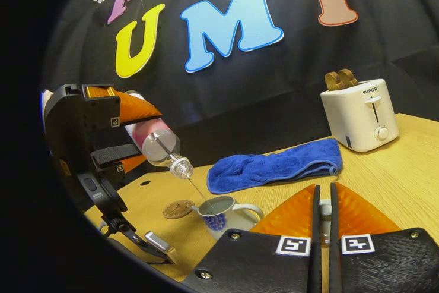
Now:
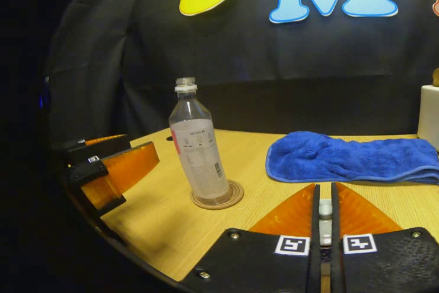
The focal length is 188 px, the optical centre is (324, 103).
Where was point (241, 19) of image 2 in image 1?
[166, 73]
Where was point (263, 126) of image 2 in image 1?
[208, 159]
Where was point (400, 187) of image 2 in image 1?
[302, 182]
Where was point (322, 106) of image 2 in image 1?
[245, 131]
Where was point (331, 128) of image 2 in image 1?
[260, 147]
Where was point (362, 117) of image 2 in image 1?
[281, 132]
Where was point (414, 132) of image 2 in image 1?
[330, 133]
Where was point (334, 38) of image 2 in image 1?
[239, 72]
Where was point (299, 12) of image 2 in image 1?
[206, 59]
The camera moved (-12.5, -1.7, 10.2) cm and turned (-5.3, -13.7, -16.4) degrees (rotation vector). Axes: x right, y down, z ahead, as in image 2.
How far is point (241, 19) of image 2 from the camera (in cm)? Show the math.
In image 1: (166, 73)
Lens distortion: too large to triangulate
Depth ≈ 50.4 cm
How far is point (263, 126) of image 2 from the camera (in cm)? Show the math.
In image 1: (208, 159)
Lens distortion: too large to triangulate
Depth ≈ 56.9 cm
